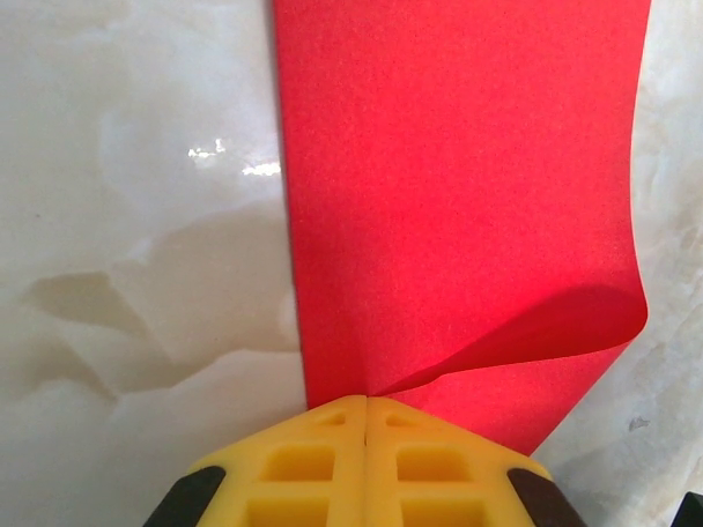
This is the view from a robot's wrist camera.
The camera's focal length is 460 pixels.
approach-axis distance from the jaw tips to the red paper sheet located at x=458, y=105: 22 mm.
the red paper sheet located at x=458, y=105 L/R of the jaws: Right.
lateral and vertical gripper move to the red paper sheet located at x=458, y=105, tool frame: Right by 18 mm / up by 59 mm.
